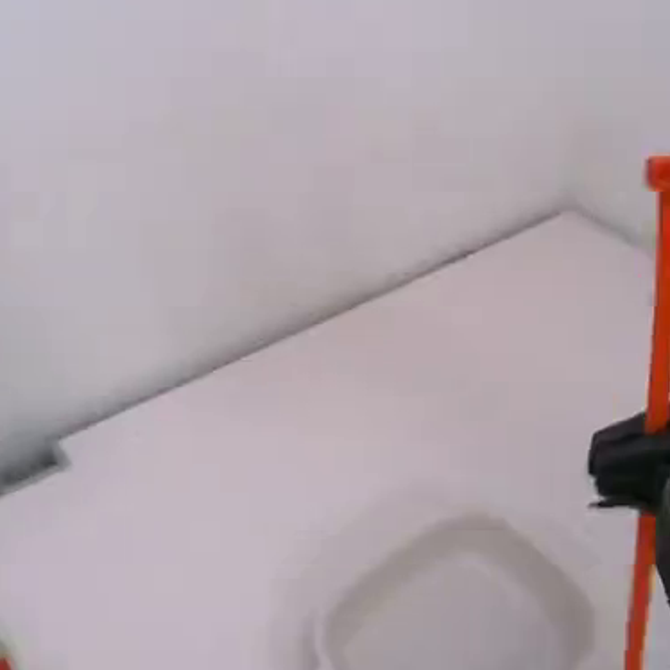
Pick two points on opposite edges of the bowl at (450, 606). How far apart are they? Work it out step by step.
Physical span ≈ 17.3 cm
Edge pixels: (343, 597), (583, 597)
Span in the image = 583 − 343 = 240 px
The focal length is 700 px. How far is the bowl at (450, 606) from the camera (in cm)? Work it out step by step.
Distance from the camera = focal length × physical span ÷ span in the image = 700 × 17.3 ÷ 240 = 50.5 cm
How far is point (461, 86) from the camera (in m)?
0.761
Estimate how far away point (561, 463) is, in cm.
63.9
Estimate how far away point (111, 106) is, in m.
0.518
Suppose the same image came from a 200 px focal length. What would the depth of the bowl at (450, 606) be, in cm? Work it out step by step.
Distance from the camera = focal length × physical span ÷ span in the image = 200 × 17.3 ÷ 240 = 14.4 cm
